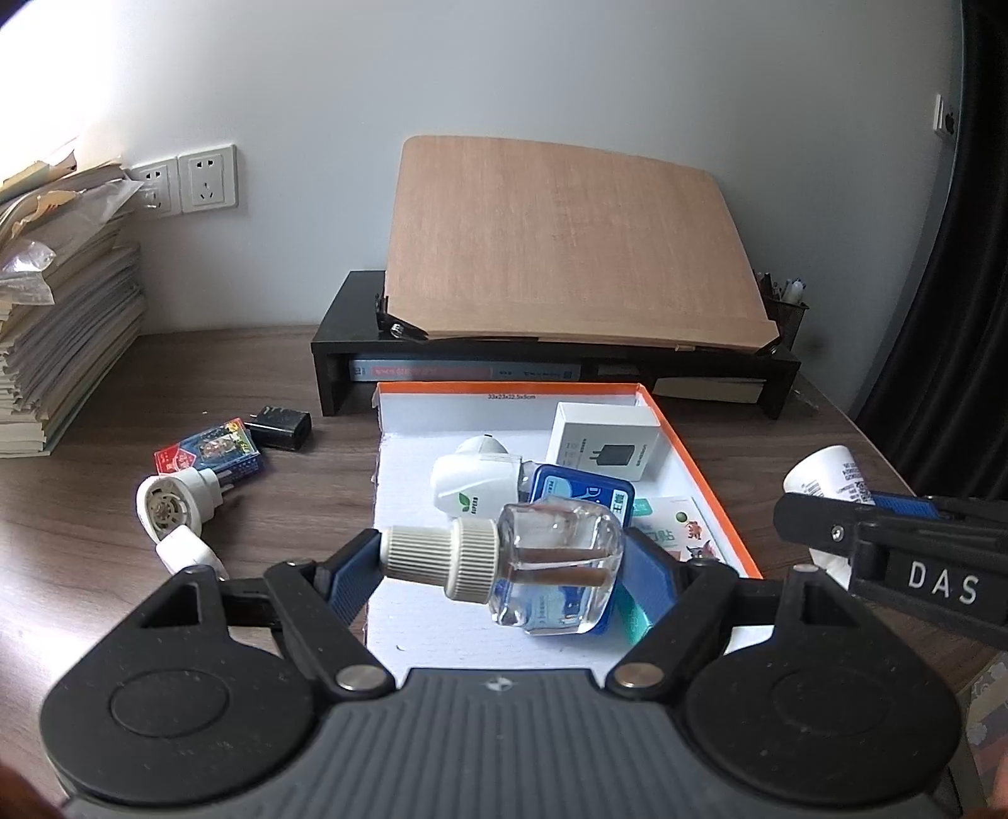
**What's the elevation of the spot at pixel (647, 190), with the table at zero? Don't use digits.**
Twenty centimetres.

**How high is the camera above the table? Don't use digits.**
Twenty-five centimetres.

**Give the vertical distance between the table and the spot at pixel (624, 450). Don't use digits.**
Four centimetres.

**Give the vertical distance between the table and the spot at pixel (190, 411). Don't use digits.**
Zero centimetres.

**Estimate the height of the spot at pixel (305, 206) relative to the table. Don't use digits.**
Fifteen centimetres.

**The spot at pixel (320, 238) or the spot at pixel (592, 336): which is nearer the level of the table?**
The spot at pixel (592, 336).

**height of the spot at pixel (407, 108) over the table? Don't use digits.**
Twenty-seven centimetres.

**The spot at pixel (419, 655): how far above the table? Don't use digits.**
Zero centimetres.

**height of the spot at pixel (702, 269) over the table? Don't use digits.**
Fourteen centimetres.

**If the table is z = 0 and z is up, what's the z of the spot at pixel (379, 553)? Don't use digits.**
Fourteen centimetres.

